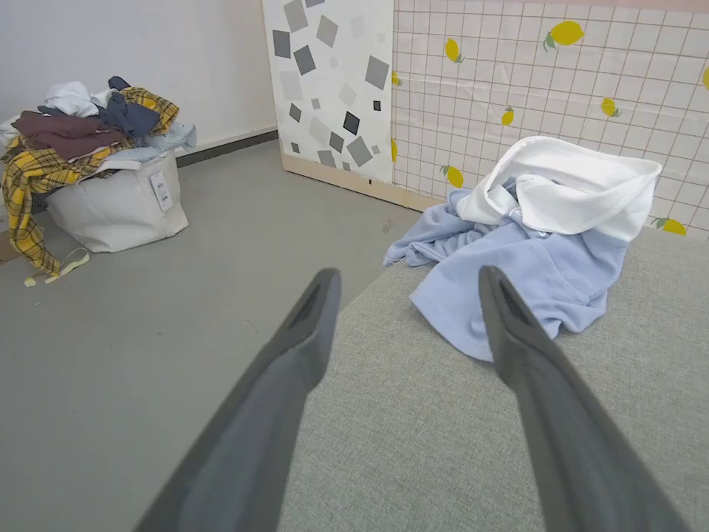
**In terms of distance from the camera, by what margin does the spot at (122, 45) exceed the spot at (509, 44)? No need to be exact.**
2 ft

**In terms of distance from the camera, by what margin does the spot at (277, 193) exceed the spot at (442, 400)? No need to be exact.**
4 ft

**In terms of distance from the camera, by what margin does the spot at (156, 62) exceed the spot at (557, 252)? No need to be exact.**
4 ft

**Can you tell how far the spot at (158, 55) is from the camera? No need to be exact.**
5 ft

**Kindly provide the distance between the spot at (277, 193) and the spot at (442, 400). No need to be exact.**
4 ft

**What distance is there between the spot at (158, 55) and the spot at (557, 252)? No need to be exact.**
6 ft

